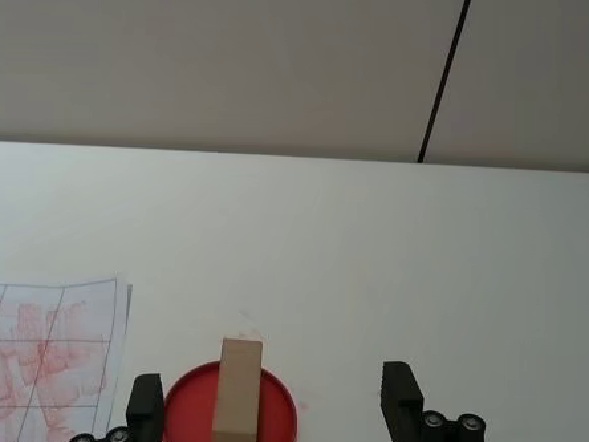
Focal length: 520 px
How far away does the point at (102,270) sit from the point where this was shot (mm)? About 309 mm
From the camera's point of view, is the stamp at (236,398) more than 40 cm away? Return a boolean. False
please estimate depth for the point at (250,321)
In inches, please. About 11.5 in
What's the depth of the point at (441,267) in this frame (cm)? About 34.1 cm
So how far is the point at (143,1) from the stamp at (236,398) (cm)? About 25.7 cm
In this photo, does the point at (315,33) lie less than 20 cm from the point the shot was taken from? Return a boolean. False
